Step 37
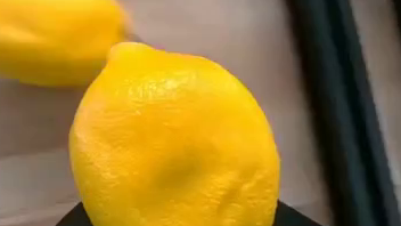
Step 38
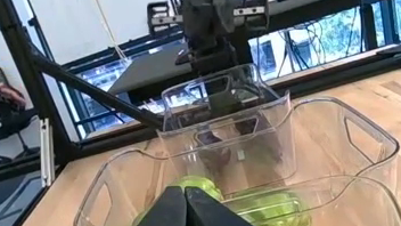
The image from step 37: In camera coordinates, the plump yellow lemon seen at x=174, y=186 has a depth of 2.9 inches.
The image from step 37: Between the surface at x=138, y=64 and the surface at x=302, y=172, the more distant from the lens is the surface at x=302, y=172.
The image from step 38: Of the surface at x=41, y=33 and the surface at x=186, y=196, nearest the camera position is the surface at x=186, y=196.
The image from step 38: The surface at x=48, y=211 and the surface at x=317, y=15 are 33.1 inches apart.
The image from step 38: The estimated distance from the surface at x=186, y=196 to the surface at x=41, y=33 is 134.9 inches.
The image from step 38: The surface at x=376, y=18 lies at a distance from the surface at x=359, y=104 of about 93.8 inches.
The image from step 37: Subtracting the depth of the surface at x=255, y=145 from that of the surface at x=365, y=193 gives 3.8 inches.
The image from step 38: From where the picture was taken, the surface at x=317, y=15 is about 41.3 inches away.
